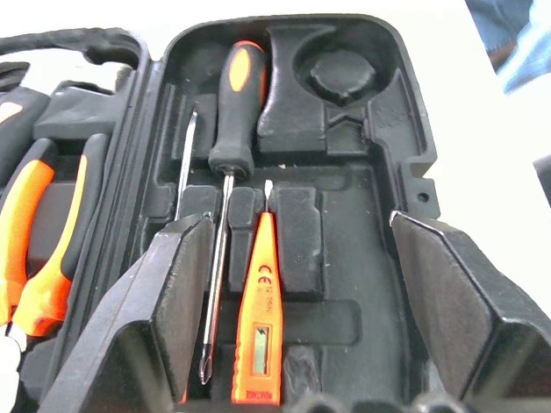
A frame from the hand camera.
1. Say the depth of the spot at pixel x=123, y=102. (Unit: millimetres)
approx. 196 mm
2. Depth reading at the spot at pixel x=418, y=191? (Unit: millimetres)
approx. 149 mm
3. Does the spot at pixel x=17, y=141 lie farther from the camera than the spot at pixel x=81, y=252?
yes
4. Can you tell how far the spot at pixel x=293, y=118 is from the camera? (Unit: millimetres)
approx. 182 mm
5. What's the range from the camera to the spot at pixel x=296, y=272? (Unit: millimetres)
approx. 147 mm
